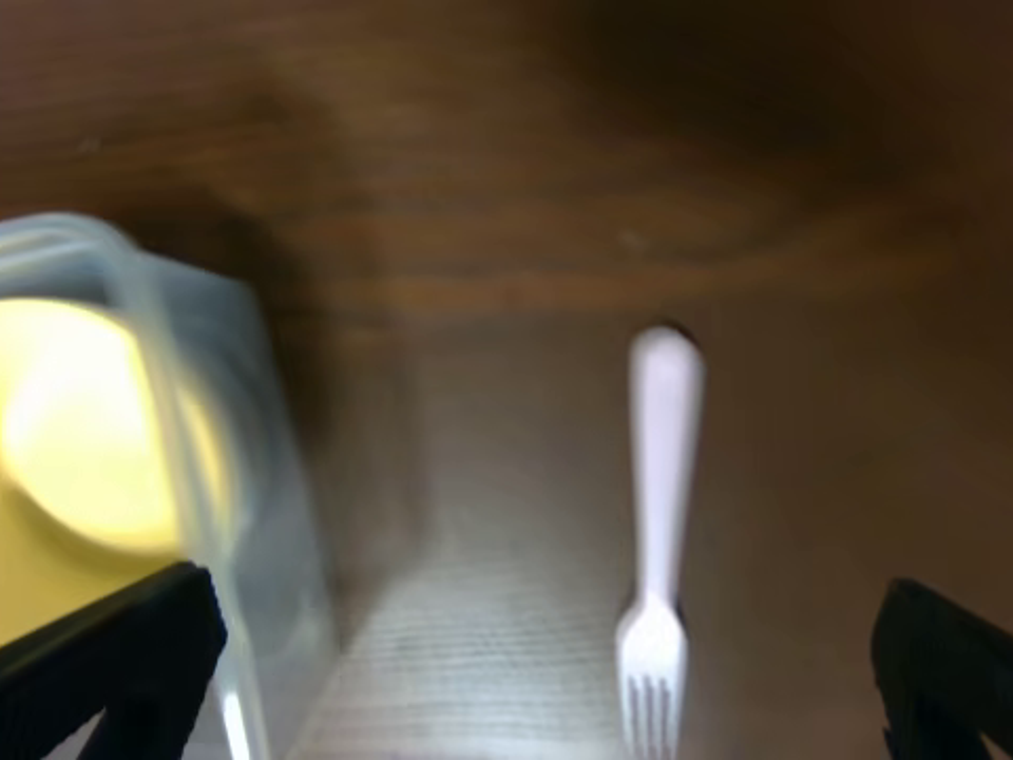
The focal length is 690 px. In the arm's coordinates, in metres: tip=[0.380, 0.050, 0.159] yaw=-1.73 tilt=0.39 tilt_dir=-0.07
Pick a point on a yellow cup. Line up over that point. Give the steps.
Yellow cup: pixel (24, 520)
Going straight down, the gripper lands at: (554, 451)
Gap right in the image: about -0.199 m
Gap up in the image: about -0.027 m
Image right, in the arm's axes = (cos(yaw), sin(yaw)) = (cos(-1.73), sin(-1.73)) = (-0.159, -0.987)
Image up, in the arm's axes = (-sin(yaw), cos(yaw)) = (0.987, -0.159)
Move = gap right * image right + gap up * image up = -0.199 * (-0.159, -0.987) + (-0.027) * (0.987, -0.159) = (0.005, 0.201) m
New position = tip + move = (0.380, 0.050) + (0.005, 0.201) = (0.385, 0.251) m
Distance to move = sqrt(0.005^2 + 0.201^2) = 0.201 m
Lined up before moving (within 0.02 m)? 0.201 >= 0.02, so no
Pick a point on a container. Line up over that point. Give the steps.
Container: pixel (62, 256)
Going straight down, the gripper lands at: (554, 451)
Gap right in the image: about -0.129 m
Gap up in the image: about 0.062 m
Image right, in the arm's axes = (cos(yaw), sin(yaw)) = (cos(-1.73), sin(-1.73)) = (-0.159, -0.987)
Image up, in the arm's axes = (-sin(yaw), cos(yaw)) = (0.987, -0.159)
Move = gap right * image right + gap up * image up = -0.129 * (-0.159, -0.987) + 0.062 * (0.987, -0.159) = (0.082, 0.117) m
New position = tip + move = (0.380, 0.050) + (0.082, 0.117) = (0.462, 0.167) m
Distance to move = sqrt(0.082^2 + 0.117^2) = 0.143 m
Lined up before moving (within 0.02 m)? 0.143 >= 0.02, so no
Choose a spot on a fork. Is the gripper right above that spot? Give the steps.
Fork: pixel (665, 359)
Going straight down, the gripper lands at: (554, 451)
Gap right in the image: about 0.042 m
Gap up in the image: about 0.036 m
Image right, in the arm's axes = (cos(yaw), sin(yaw)) = (cos(-1.73), sin(-1.73)) = (-0.159, -0.987)
Image up, in the arm's axes = (-sin(yaw), cos(yaw)) = (0.987, -0.159)
Move = gap right * image right + gap up * image up = 0.042 * (-0.159, -0.987) + 0.036 * (0.987, -0.159) = (0.029, -0.047) m
New position = tip + move = (0.380, 0.050) + (0.029, -0.047) = (0.409, 0.003) m
Distance to move = sqrt(0.029^2 + (-0.047)^2) = 0.055 m
Lined up (within 0.02 m)? 0.055 >= 0.02, so no
